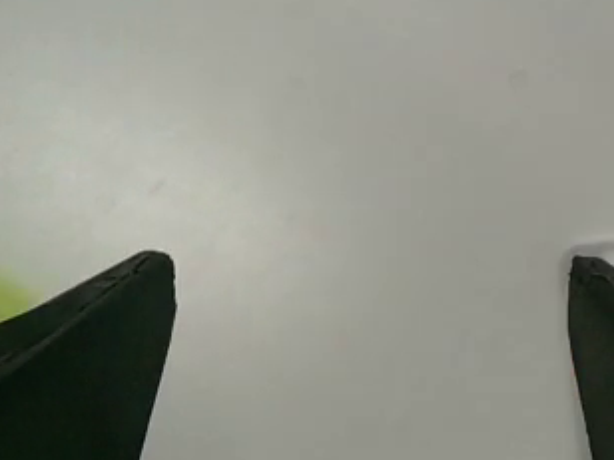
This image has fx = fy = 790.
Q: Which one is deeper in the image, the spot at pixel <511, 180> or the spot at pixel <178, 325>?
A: the spot at pixel <511, 180>
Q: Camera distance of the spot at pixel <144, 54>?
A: 0.438 m
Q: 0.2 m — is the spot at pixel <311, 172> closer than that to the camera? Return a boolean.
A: false
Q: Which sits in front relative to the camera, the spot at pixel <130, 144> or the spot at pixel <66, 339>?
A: the spot at pixel <66, 339>
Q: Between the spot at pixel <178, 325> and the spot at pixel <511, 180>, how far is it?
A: 0.239 m
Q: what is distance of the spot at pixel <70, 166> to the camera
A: 0.421 m
